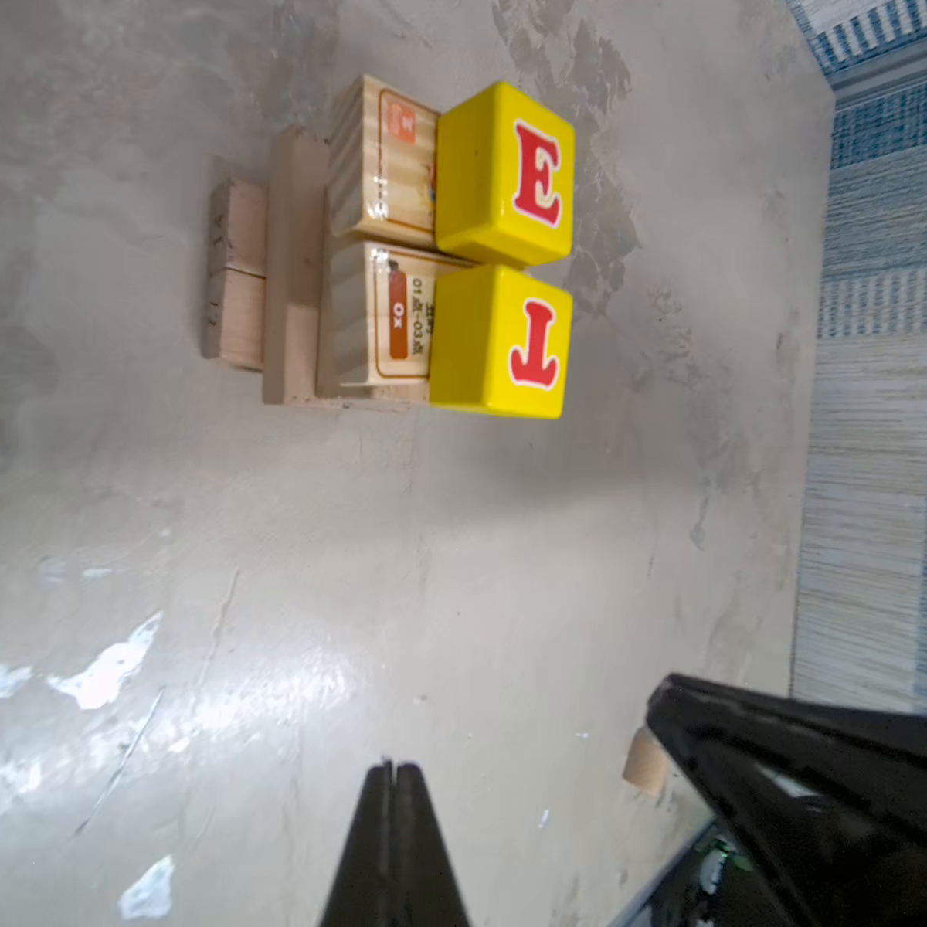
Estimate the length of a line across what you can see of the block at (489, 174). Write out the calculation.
Physical size ≈ 3.3 cm
Edges: (438, 173), (573, 176)
Size in the image = √((573 - 438)² + (176 - 173)²) = 135 px
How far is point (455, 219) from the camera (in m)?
0.118
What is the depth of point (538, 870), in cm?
30.1
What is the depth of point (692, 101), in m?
0.371
